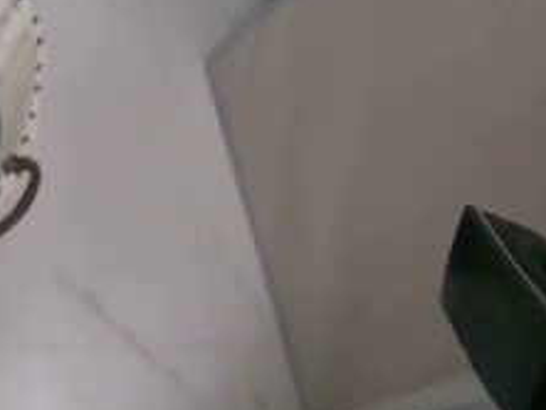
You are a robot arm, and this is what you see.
1. Say how much deeper the point at (231, 114) sits than the point at (77, 255).
31 centimetres.
2. Less than 95 centimetres from the camera: is that where the point at (124, 30) is? Reply YES or NO.
NO.
3. Let me know the depth of the point at (169, 166).
156 centimetres.
4. How far apart, point to point, are the point at (77, 255) and the point at (263, 174)?
42 centimetres.
5. How far is the point at (300, 302) from where the picture was taken?
151 centimetres.
6. Can you estimate how far the point at (231, 114) is from the point at (300, 302)?
42 centimetres.
